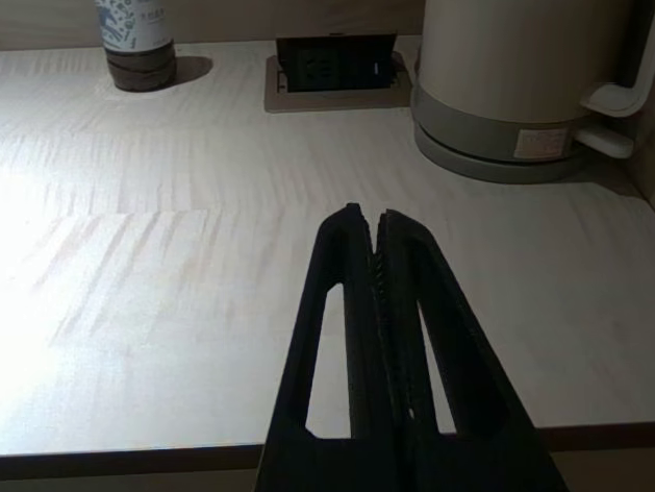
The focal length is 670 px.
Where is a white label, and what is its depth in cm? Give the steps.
Location: (135, 32)
Edge pixels: (101, 23), (164, 13)
Span in pixels = sqrt((164 - 101)^2 + (23 - 13)^2) = 64 px
Real span ≈ 5.6 cm
Distance from the camera = focal length * real span / span in pixels = 670 * 5.6 / 64 = 58.6 cm
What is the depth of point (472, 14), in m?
0.45
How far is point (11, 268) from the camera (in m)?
0.43
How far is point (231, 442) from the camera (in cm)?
32.4
